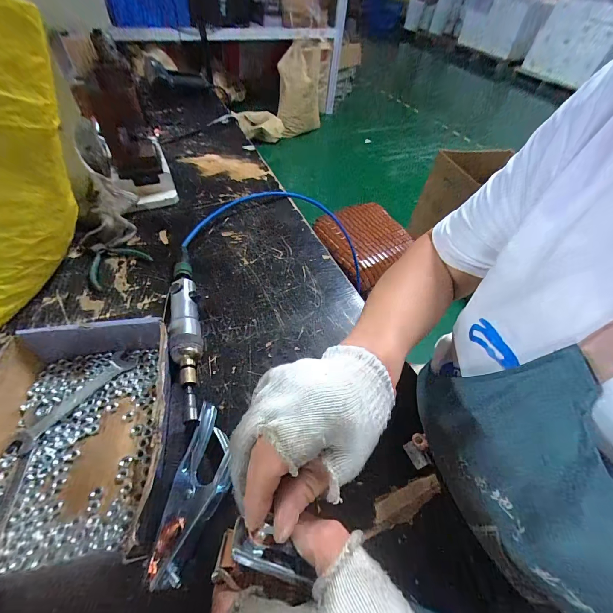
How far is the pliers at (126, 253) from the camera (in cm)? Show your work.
Edges: (91, 287), (147, 253)
Physical size parallel to the image plane ≈ 11.4 cm
Size in pixels = √((147 − 91)² + (287 − 253)²) = 66 px
Focal length ≈ 300 px
Distance from the camera = focal length × physical size ÷ size in pixels = 300 × 11.4 ÷ 66 = 51.8 cm
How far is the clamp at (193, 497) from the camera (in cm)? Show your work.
Edges: (217, 410), (148, 587)
Physical size parallel to the image plane ≈ 20.2 cm
Size in pixels = √((217 − 148)² + (587 − 410)²) = 190 px
Distance from the camera = focal length × physical size ÷ size in pixels = 300 × 20.2 ÷ 190 = 31.9 cm
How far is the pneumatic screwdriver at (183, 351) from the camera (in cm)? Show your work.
Edges: (180, 261), (190, 421)
Physical size parallel to the image plane ≈ 23.0 cm
Size in pixels = √((190 − 180)² + (421 − 261)²) = 160 px
Distance from the camera = focal length × physical size ÷ size in pixels = 300 × 23.0 ÷ 160 = 43.1 cm
